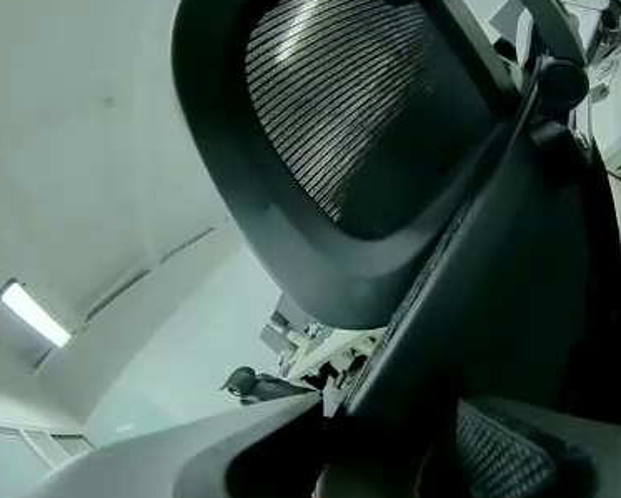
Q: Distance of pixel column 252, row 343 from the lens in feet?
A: ~11.0 feet.
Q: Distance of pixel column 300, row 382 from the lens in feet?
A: ~6.3 feet.
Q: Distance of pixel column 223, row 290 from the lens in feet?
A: ~12.3 feet.
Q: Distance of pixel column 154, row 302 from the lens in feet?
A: ~11.0 feet.
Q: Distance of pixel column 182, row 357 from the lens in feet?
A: ~9.9 feet.
